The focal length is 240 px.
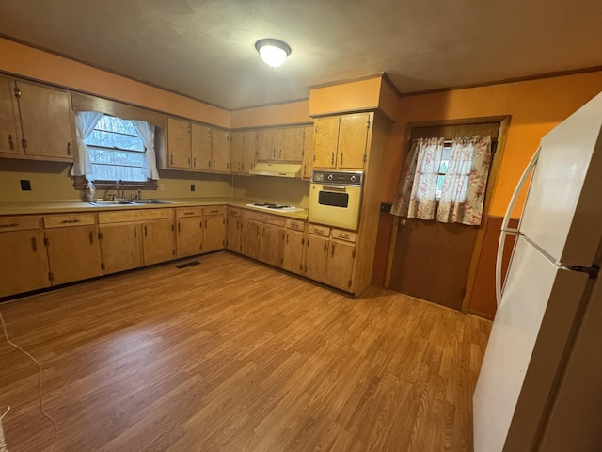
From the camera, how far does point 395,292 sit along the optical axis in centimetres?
336

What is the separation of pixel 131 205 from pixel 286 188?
7.71 ft

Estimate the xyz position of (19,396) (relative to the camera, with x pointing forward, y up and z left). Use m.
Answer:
(1.50, -1.06, 1.75)

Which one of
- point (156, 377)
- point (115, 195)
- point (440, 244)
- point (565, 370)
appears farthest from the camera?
point (115, 195)

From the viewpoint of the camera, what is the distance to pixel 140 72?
10.1 ft

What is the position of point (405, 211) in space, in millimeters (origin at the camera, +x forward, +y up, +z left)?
(3152, 191, -1372)

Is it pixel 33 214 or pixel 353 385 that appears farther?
pixel 33 214

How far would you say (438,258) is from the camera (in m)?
3.02

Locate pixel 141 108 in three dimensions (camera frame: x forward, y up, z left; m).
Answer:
(3.45, 1.68, 2.28)

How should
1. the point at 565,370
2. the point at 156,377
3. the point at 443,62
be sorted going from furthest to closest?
the point at 443,62 > the point at 156,377 > the point at 565,370

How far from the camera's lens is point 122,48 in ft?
8.13

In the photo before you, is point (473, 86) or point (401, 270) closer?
point (473, 86)

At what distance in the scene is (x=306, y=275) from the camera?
3.48m

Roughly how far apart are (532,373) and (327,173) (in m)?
2.63

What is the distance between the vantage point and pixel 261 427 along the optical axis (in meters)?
1.43

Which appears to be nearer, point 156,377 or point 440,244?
point 156,377

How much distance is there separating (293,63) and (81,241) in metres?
3.17

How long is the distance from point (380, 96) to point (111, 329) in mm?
3524

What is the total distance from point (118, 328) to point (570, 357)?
116 inches

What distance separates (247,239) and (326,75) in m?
2.68

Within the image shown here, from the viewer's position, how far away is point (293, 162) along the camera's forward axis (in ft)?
12.7

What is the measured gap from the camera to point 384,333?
7.91ft

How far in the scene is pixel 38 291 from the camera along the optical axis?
8.71 feet
